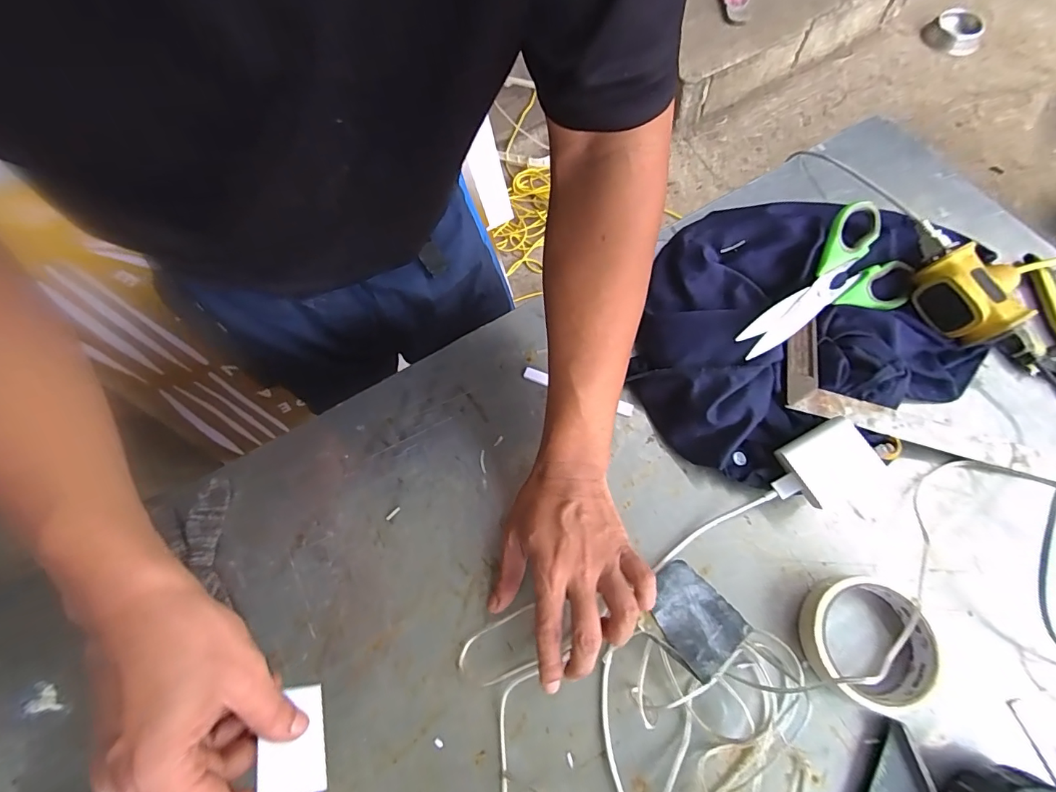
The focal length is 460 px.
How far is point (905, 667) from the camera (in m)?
0.327
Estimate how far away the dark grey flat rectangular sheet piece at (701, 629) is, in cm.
35.0
